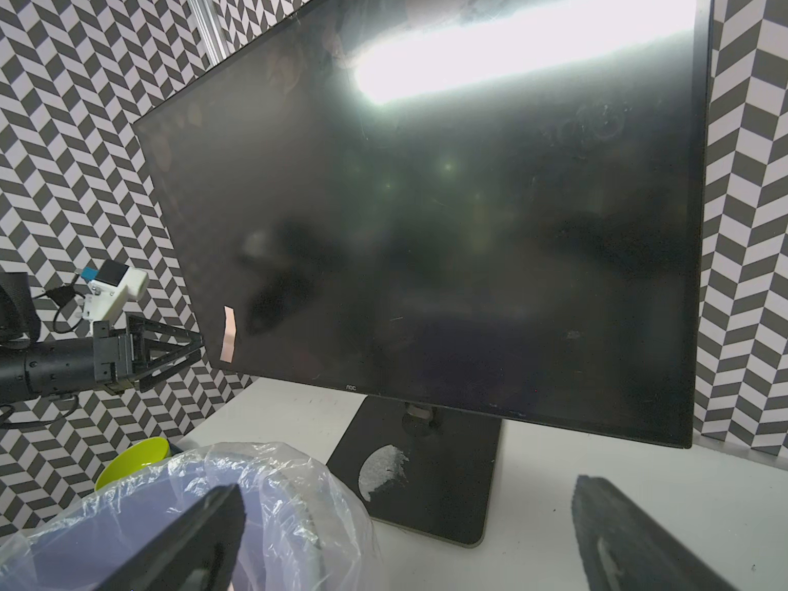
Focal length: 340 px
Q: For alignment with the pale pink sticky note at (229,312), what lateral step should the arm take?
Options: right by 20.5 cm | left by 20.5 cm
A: left by 20.5 cm
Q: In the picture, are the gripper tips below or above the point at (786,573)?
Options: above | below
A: above
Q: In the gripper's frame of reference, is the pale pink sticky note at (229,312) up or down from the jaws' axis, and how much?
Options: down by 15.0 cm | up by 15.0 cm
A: down by 15.0 cm
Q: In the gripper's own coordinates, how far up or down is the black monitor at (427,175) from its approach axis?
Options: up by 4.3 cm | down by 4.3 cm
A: up by 4.3 cm
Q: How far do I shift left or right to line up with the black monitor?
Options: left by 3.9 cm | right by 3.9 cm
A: right by 3.9 cm
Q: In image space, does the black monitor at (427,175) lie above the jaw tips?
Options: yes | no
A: yes
